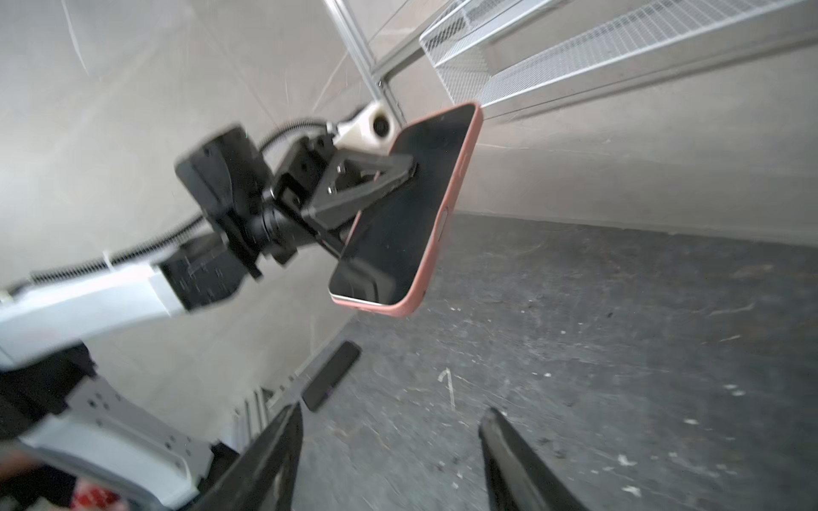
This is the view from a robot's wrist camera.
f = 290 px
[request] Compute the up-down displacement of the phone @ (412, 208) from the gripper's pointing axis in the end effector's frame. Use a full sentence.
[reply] Aligning the fingers with the phone @ (412, 208), as seen in the wrist camera, takes a vertical move of 1.3 inches up.
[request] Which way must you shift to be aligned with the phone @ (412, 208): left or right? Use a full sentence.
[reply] With respect to the fingers, the phone @ (412, 208) is located on the right.
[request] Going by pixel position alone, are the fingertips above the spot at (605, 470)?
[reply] Yes.
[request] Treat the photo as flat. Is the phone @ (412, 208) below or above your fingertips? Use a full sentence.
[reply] The phone @ (412, 208) appears above the fingertips in the photo.
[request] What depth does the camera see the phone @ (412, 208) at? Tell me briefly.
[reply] The phone @ (412, 208) is at a depth of 6.8 inches.
